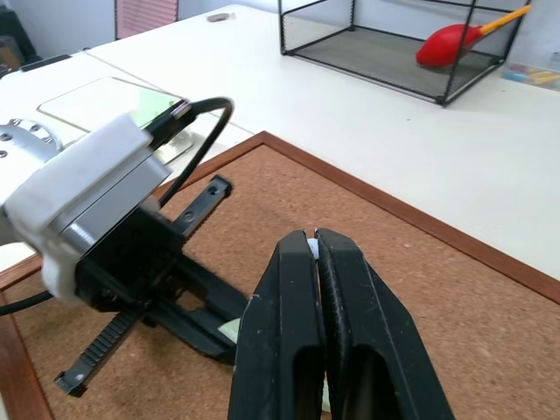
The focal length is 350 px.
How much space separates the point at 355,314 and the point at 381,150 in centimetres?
32.2

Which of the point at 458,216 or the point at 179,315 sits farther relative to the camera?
the point at 458,216

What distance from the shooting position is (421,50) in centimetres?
49.0

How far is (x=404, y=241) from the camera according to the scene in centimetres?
25.9

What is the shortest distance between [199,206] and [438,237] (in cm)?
18.0

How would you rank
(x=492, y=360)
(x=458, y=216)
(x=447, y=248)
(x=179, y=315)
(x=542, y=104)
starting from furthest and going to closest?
1. (x=542, y=104)
2. (x=458, y=216)
3. (x=447, y=248)
4. (x=492, y=360)
5. (x=179, y=315)

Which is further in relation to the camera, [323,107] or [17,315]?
[323,107]

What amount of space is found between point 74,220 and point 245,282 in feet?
0.476

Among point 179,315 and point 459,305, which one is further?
point 459,305

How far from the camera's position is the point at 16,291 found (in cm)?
24.7

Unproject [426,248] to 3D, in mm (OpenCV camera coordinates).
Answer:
(111, 28, 253)

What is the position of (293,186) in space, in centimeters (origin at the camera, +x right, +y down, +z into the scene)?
(1.6, -2.1, 31.3)

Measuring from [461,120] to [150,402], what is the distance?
0.407 m

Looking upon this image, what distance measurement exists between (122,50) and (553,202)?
0.719m

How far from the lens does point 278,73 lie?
518 millimetres

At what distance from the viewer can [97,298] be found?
6.43 inches

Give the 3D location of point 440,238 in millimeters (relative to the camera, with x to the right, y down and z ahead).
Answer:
(123, 21, 257)

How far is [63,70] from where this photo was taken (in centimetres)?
60.7

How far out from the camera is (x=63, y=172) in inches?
4.33

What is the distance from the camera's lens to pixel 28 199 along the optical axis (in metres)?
0.106

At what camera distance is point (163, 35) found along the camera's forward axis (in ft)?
2.306

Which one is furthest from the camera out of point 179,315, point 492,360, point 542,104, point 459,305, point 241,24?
point 241,24

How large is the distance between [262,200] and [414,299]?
14.5cm
